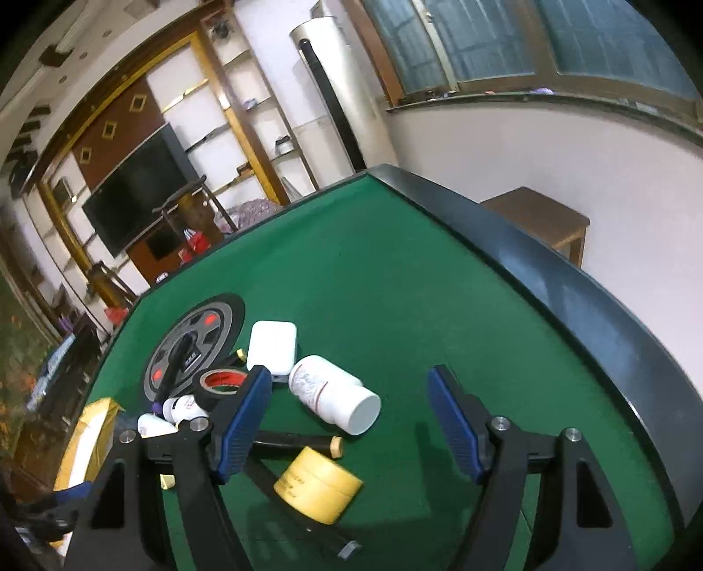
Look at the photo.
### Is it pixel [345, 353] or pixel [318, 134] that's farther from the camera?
pixel [318, 134]

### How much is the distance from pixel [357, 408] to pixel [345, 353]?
about 8 cm

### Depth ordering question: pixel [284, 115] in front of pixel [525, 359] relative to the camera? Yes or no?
no

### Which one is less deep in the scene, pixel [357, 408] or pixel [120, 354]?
pixel [357, 408]

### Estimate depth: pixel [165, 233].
about 199 cm

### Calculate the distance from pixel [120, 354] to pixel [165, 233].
about 205 cm

